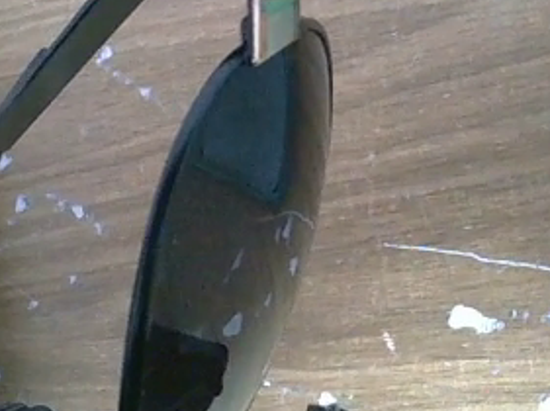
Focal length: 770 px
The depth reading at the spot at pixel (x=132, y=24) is 21.4 centimeters.
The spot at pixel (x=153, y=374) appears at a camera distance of 8.8 centimeters.
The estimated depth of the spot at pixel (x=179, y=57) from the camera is 20.8 centimeters.
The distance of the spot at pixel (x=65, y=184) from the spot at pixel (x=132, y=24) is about 5.0 centimeters.
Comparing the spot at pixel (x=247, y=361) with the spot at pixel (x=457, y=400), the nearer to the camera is the spot at pixel (x=247, y=361).
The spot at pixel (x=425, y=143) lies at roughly 18.5 centimeters from the camera.
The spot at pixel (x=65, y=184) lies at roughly 21.7 centimeters from the camera.
